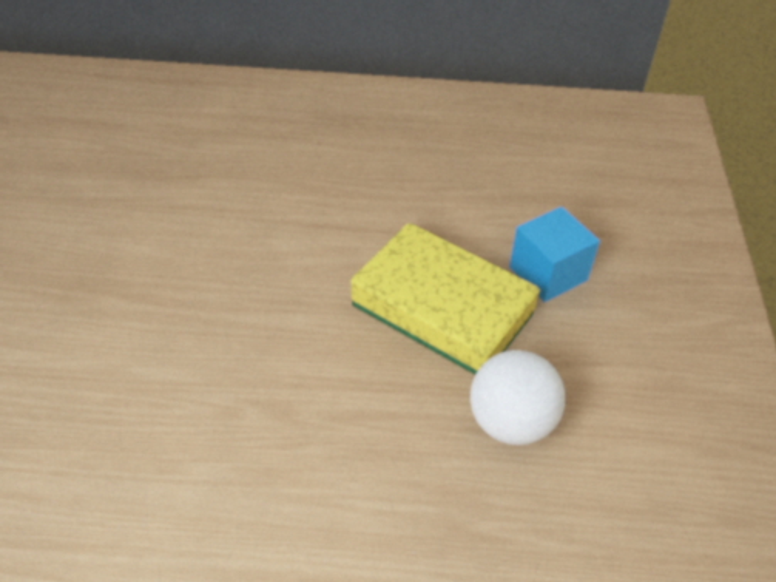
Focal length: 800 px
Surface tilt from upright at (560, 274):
0 degrees
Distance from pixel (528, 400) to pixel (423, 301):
0.111m
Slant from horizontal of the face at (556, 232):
0 degrees
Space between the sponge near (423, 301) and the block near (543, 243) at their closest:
0.013m
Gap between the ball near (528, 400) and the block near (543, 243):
0.077m
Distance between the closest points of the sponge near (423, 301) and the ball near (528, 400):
0.008m
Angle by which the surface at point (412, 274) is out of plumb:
90 degrees
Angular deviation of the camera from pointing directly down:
41 degrees
